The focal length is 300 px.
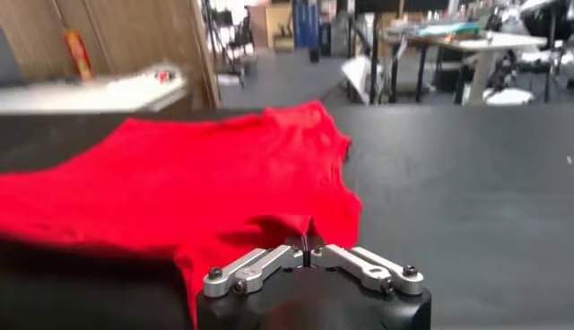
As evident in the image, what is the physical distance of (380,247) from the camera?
326 mm

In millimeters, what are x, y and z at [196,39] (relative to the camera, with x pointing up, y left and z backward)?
(673, 471, -1509)

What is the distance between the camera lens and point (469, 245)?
1.041 feet

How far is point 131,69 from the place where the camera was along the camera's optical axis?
1555 millimetres

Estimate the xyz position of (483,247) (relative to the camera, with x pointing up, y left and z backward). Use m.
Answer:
(-0.083, -0.208, -0.311)

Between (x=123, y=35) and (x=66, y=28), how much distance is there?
1.968 ft

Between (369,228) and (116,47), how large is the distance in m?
1.668

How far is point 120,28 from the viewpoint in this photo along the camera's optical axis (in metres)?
1.468

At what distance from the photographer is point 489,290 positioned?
26.5cm

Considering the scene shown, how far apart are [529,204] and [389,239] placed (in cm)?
19.8

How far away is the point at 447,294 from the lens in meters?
0.265

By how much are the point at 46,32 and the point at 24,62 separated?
0.692 feet

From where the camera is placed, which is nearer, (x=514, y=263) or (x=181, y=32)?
(x=514, y=263)

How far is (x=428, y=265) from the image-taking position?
0.297m

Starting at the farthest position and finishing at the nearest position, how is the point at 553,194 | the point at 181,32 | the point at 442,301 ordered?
the point at 181,32
the point at 553,194
the point at 442,301

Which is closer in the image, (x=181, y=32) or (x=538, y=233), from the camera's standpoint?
(x=538, y=233)

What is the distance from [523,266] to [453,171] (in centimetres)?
20.2

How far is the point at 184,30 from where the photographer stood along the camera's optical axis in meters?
1.488

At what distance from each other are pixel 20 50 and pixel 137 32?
0.776 metres

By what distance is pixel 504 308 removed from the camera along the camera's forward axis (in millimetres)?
248

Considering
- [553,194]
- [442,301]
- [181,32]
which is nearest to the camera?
[442,301]

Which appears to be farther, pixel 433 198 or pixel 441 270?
pixel 433 198

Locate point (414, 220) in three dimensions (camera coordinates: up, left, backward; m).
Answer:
(-0.062, -0.156, -0.364)
